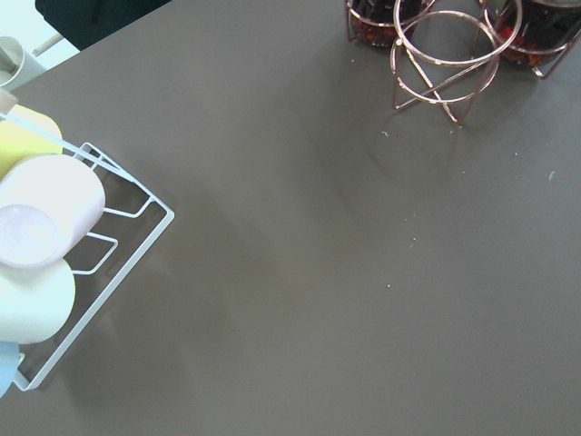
Input: How far is point (367, 160) from where the picture was taken? Give it in centimeters.
Output: About 40.6 centimeters from the camera.
Input: Let me know the depth of point (419, 226). Give it in centimeters.
Output: Somewhere near 38.5 centimeters.
Input: Between point (65, 361) and point (419, 226), how far is it? Give it in centimeters.
Output: Just about 37.0 centimeters.
Input: I want to know how far point (462, 172) is from the camera. Give it in centimeters.
Output: I'd say 38.8 centimeters.
Input: How far from the camera would you say point (507, 264) is? Give it in centimeters.
Output: 36.5 centimeters or so.
Input: Estimate how far from the lens point (111, 274) is. Give it in centimeters.
Output: 42.9 centimeters from the camera.
